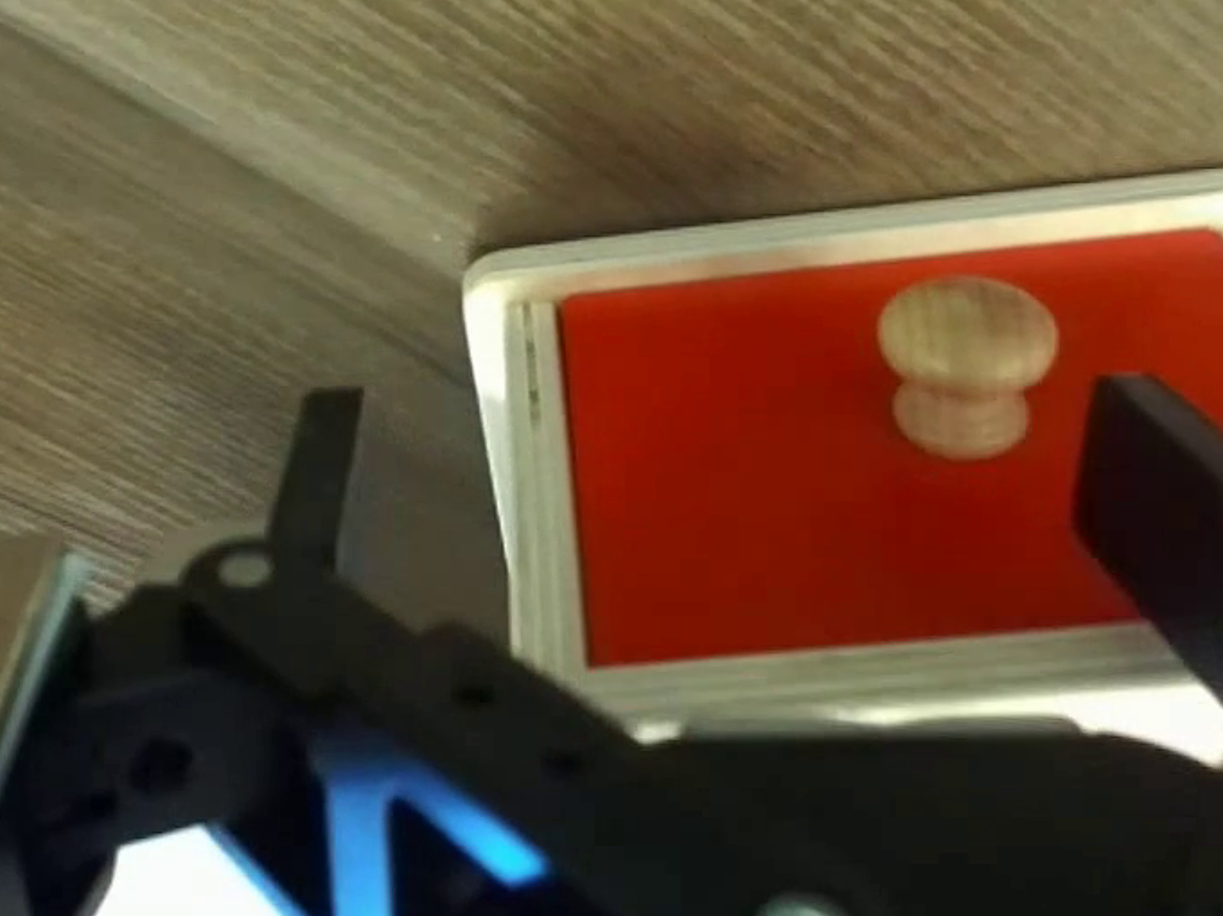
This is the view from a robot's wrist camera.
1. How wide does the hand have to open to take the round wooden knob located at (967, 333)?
About 2.2 centimetres
